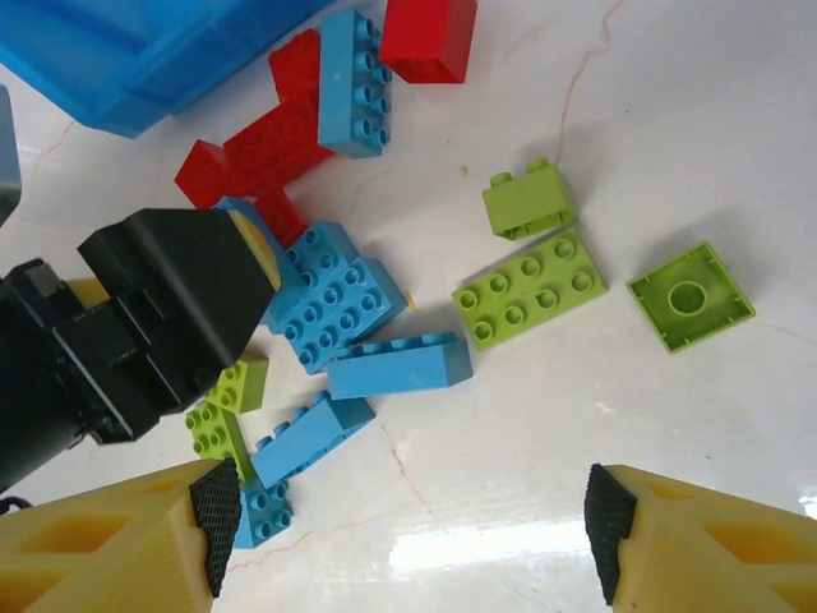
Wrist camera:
(1) For the green brick at column 691, row 299 and the long blue brick at column 352, row 109, which is closer to the gripper's fingertips?
a: the long blue brick
b: the green brick
Solution: b: the green brick
(2) Could you check if the green brick at column 691, row 299 is to the left or right of the shorter blue brick at column 319, row 428 in this image?
a: left
b: right
Solution: b: right
(3) Using the green brick at column 691, row 299 as the anchor, which vertical direction in the image is the shorter blue brick at column 319, row 428? Select up or down.
a: up
b: down
Solution: b: down
